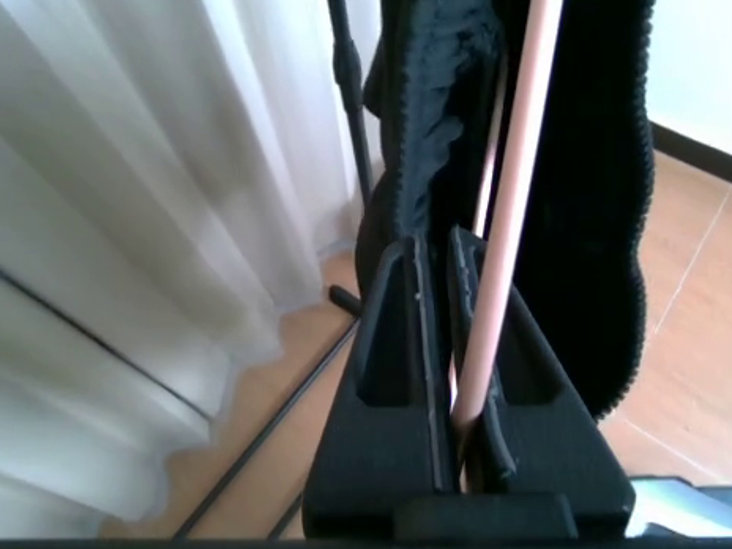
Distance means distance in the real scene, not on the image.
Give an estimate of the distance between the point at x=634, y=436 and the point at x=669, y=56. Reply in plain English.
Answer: The distance of the point at x=634, y=436 from the point at x=669, y=56 is about 100.2cm.
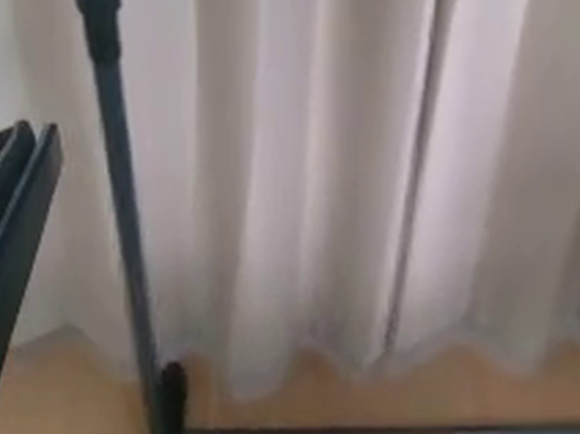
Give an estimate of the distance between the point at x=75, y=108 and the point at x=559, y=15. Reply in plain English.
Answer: The distance of the point at x=75, y=108 from the point at x=559, y=15 is about 57.3cm.
